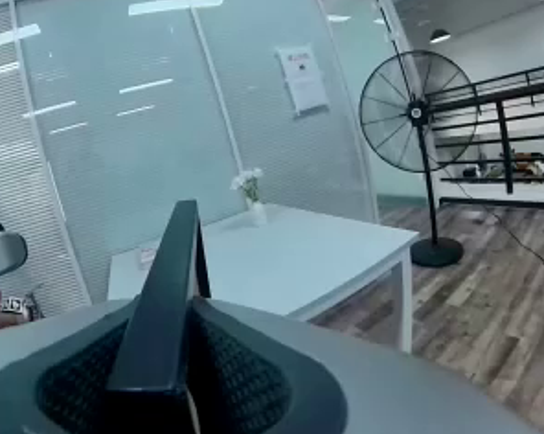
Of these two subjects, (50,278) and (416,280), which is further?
(416,280)

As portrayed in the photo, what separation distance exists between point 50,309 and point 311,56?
240.5 centimetres

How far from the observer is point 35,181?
3.523ft

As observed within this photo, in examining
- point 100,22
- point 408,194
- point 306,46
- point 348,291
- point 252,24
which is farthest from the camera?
point 408,194

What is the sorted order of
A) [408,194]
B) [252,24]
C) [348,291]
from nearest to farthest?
[348,291] → [252,24] → [408,194]

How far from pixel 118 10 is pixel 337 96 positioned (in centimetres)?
167.2

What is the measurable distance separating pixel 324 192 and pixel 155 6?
170.7cm

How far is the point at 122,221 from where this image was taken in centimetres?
137.3

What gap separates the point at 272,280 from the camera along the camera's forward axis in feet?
2.962

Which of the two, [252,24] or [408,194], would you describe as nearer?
[252,24]

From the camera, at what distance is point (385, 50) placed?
243.8cm

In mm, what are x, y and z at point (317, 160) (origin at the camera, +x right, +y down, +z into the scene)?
(329, -389, 2039)

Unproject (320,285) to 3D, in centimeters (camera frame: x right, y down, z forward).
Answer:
(13.7, 19.0, 81.7)

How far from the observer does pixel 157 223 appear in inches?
58.43

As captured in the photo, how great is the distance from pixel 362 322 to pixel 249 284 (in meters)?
1.106

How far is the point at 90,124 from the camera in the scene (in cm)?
119.1

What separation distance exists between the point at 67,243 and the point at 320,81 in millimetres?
2009

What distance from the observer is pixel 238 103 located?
165.0 cm

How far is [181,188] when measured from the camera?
5.017 feet

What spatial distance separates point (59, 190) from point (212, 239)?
85.5 cm

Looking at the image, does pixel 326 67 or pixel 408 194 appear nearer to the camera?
pixel 326 67

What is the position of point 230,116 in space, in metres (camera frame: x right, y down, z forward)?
(-0.231, -0.611, 1.635)

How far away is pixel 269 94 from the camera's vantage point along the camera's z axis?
1.762m
